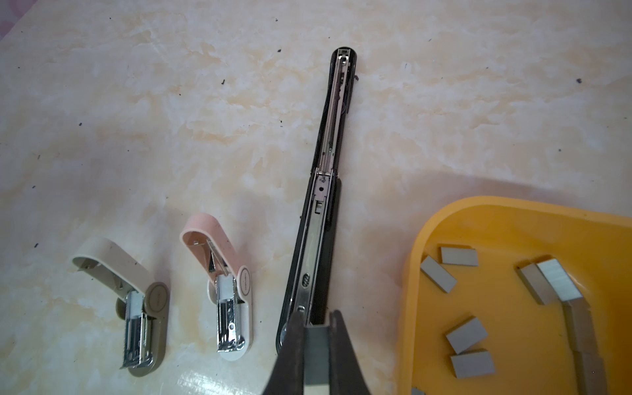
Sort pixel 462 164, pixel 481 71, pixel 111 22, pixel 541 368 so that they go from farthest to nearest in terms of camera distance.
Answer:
pixel 111 22
pixel 481 71
pixel 462 164
pixel 541 368

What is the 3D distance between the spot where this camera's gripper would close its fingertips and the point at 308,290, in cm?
7.1

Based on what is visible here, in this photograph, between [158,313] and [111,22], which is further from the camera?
[111,22]

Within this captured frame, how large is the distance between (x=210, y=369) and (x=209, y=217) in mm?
121

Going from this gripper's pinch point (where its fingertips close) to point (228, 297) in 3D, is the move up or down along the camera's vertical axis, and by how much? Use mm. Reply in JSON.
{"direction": "down", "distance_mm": 25}

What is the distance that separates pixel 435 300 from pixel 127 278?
23.9cm

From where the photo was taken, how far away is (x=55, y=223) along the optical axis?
0.787ft

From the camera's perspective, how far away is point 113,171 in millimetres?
254

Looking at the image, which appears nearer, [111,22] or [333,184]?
[333,184]

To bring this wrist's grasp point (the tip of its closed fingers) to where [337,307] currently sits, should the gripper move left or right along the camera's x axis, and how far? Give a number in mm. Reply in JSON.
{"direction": "right", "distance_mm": 20}

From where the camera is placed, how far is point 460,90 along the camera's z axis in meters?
0.24

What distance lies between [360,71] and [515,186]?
0.19 metres

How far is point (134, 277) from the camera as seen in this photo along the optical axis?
0.17 meters

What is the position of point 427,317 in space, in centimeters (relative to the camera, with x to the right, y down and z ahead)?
(8.8, 8.7, 17.2)

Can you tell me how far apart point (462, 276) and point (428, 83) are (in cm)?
19.2

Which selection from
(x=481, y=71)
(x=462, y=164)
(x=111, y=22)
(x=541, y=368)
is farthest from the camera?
(x=111, y=22)

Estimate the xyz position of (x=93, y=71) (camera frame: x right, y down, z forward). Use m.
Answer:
(-0.314, -0.169, 0.314)

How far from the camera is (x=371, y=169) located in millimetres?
221

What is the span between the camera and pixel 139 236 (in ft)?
0.74

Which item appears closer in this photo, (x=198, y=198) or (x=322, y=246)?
(x=322, y=246)

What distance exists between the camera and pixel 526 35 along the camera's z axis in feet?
0.84

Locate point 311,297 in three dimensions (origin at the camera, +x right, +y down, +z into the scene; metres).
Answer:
(-0.002, 0.068, 0.161)

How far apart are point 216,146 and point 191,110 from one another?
65 millimetres

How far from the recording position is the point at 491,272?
0.583 feet

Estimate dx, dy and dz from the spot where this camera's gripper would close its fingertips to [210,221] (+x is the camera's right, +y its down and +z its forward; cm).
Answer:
(-7.1, -3.5, 6.0)

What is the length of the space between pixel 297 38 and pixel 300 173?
18.5 cm

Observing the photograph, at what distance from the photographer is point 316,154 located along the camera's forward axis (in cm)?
20.4
